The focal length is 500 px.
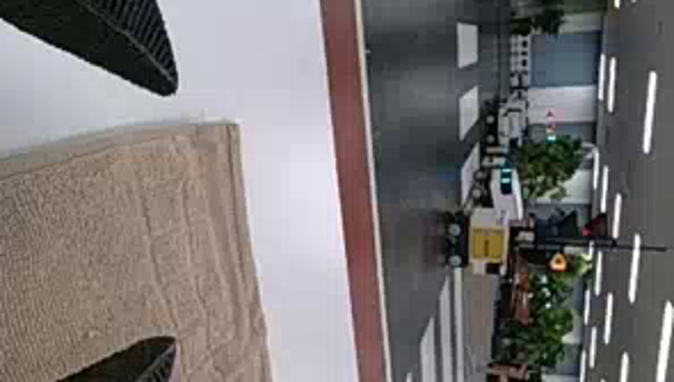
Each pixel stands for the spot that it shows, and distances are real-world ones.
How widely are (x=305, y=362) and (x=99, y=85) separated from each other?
1.088ft

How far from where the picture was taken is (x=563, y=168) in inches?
348.92

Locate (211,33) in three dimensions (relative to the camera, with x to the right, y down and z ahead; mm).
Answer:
(-87, -110, 358)

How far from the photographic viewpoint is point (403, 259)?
3.981 meters

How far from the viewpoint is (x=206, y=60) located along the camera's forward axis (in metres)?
0.354

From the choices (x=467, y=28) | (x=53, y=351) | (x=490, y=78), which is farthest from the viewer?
(x=490, y=78)

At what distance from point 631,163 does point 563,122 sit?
5.765 m

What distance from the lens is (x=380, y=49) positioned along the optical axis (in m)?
3.372

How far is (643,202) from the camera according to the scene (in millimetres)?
7749

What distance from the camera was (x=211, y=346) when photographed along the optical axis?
1.086 feet

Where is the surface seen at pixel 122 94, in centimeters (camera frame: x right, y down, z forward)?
(-11.9, -5.3, 28.6)

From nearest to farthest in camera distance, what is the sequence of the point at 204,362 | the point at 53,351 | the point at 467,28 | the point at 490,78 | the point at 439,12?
the point at 53,351, the point at 204,362, the point at 439,12, the point at 467,28, the point at 490,78

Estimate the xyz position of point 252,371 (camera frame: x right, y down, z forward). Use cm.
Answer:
(-6.4, 13.7, 37.4)

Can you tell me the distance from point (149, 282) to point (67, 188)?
0.073m

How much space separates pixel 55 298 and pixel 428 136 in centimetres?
471.4

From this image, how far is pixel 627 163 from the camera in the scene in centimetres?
933.0

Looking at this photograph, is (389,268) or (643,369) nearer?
(389,268)

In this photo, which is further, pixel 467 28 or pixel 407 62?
pixel 467 28

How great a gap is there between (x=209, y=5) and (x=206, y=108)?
0.072 metres

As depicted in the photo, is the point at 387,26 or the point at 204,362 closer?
the point at 204,362

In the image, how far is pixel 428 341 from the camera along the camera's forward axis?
489.1cm

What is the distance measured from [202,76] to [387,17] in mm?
3399

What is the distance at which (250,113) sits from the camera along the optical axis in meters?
0.402
